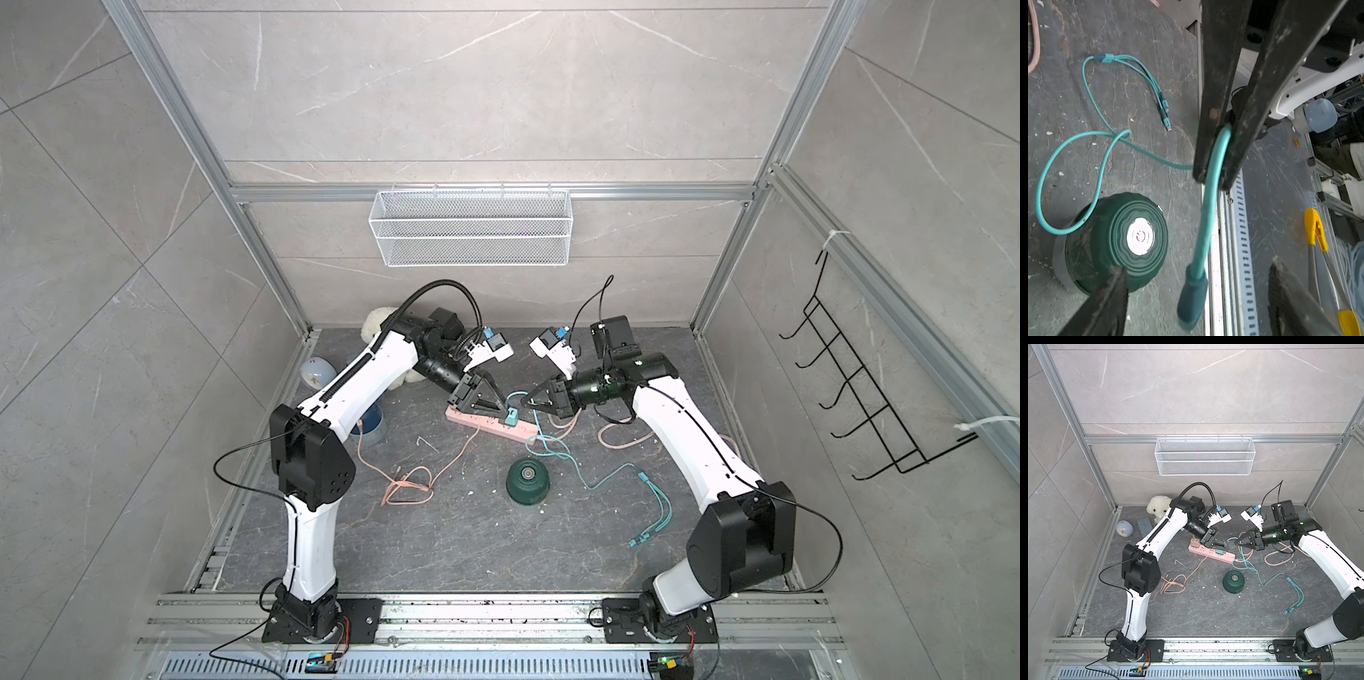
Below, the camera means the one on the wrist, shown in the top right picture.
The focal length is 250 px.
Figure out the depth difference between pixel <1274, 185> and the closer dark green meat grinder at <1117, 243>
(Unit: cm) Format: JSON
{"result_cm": 44.2}
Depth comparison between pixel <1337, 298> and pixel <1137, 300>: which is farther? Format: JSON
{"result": "pixel <1337, 298>"}
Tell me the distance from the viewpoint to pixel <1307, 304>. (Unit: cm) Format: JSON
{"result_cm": 7.2}
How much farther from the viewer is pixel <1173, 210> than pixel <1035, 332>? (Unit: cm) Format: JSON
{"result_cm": 15.7}
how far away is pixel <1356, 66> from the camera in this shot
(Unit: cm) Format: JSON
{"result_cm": 33.9}
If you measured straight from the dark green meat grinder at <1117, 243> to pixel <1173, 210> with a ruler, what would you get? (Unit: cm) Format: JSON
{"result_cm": 20.0}
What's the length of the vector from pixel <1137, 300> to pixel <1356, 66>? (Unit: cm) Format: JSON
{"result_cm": 41.2}
